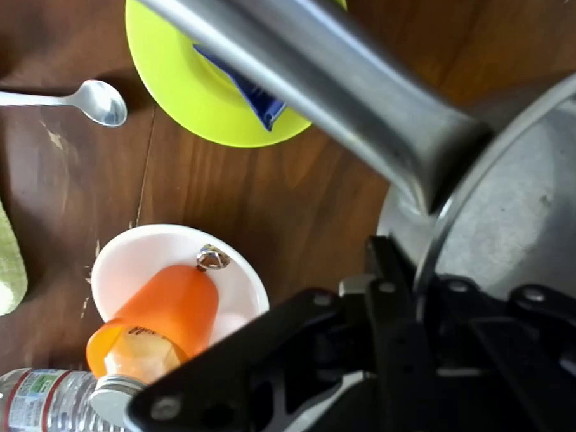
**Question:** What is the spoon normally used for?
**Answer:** Eating or stirring food

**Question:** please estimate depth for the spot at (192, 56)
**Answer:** Maybe 0.272 meters.

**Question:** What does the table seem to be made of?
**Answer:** Brown wood

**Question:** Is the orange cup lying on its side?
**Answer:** Yes, the orange cup is lying on its side.

